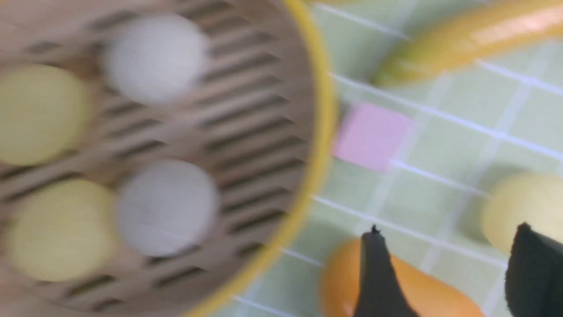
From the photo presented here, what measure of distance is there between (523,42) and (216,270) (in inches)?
8.36

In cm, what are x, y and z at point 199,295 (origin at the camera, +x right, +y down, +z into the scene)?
(-4.9, 7.0, 21.6)

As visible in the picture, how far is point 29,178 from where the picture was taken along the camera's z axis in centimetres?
23.6

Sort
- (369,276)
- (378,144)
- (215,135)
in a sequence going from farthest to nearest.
(215,135), (378,144), (369,276)

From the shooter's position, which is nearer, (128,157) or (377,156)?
(377,156)

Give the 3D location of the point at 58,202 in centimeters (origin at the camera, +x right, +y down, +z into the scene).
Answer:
(-11.8, 1.9, 20.4)

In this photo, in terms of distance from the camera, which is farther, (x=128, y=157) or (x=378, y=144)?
(x=128, y=157)

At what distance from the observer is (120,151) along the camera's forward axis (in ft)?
0.77

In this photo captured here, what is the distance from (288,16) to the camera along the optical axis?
191 mm

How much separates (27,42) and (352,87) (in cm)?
19.8

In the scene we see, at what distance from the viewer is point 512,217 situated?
0.708ft

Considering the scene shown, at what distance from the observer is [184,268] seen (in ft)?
0.76

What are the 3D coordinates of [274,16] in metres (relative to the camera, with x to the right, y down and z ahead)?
(-0.008, -0.075, 0.202)

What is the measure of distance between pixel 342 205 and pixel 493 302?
107mm

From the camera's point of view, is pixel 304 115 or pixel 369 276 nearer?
pixel 369 276

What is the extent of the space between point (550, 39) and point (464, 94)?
5.9cm

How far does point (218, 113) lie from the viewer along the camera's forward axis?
0.756 ft

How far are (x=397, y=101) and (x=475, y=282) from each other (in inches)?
4.70

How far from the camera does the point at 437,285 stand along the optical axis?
210 millimetres

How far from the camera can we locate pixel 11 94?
20.4 centimetres

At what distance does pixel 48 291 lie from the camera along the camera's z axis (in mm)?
236

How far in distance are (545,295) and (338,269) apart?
13.1 cm

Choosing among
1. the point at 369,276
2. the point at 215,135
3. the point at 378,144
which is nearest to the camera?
the point at 369,276
